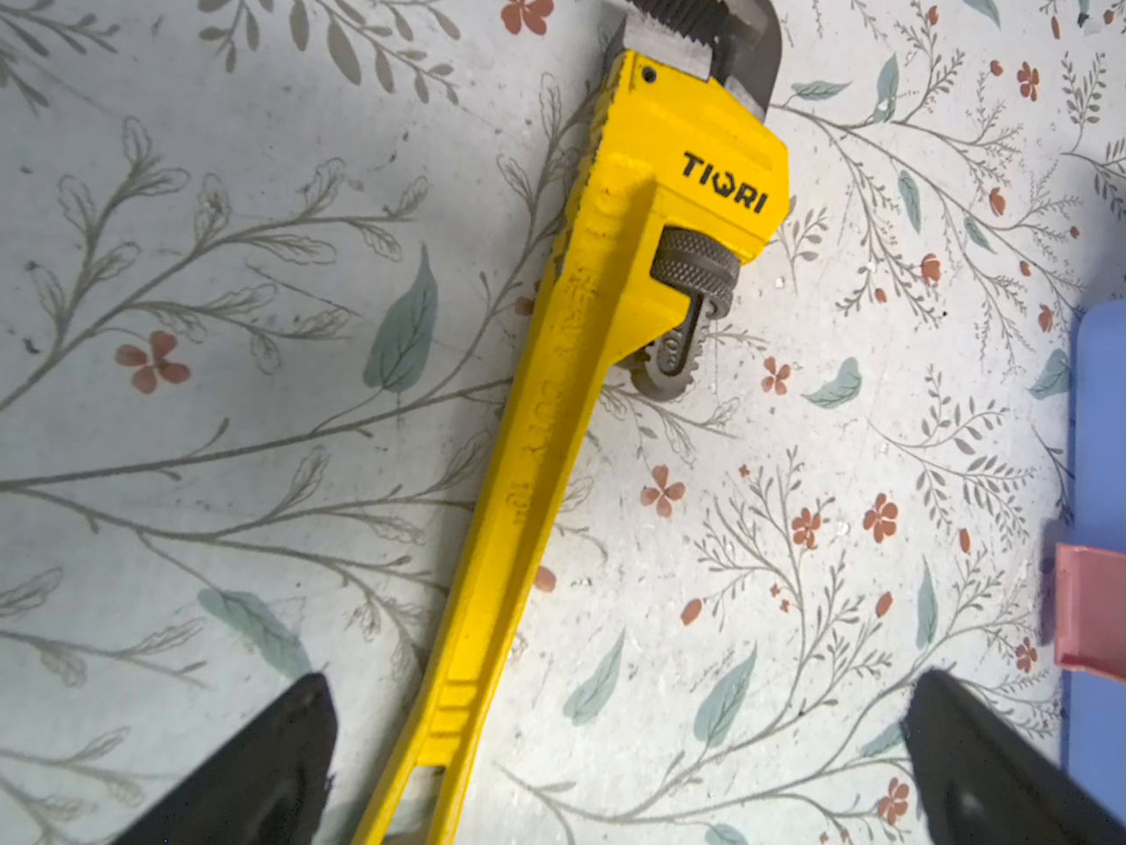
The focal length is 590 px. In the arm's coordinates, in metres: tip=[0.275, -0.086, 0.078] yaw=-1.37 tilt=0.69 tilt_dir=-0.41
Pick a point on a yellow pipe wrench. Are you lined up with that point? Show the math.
Yellow pipe wrench: pixel (675, 213)
Going straight down, the gripper lands at: (519, 610)
Gap right in the picture: about 0.039 m
Gap up in the picture: about 0.096 m
Picture right, in the arm's axes = (cos(yaw), sin(yaw)) = (cos(-1.37), sin(-1.37)) = (0.199, -0.980)
Picture up, in the arm's axes = (-sin(yaw), cos(yaw)) = (0.980, 0.199)
Move = gap right * picture right + gap up * picture up = 0.039 * (0.199, -0.980) + 0.096 * (0.980, 0.199) = (0.102, -0.019) m
Goal = tip + move = (0.275, -0.086) + (0.102, -0.019) = (0.377, -0.105) m
Length of the move = sqrt(0.102^2 + (-0.019)^2) = 0.104 m
Lined up (within 0.02 m)? 0.104 >= 0.02, so no
